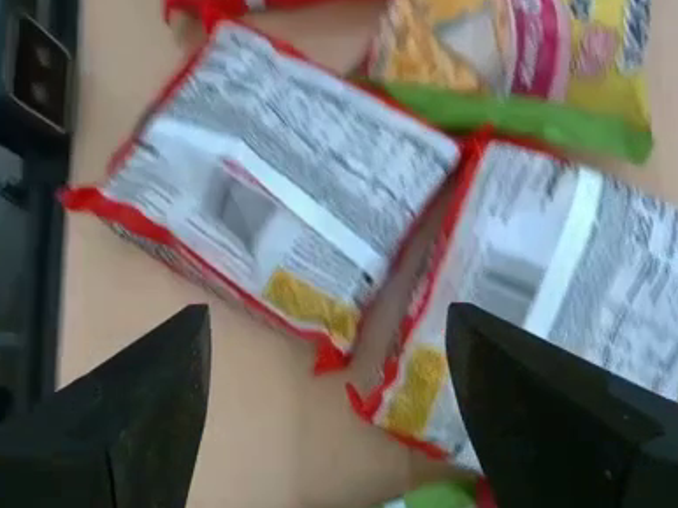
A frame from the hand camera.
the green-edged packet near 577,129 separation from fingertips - 161 millimeters
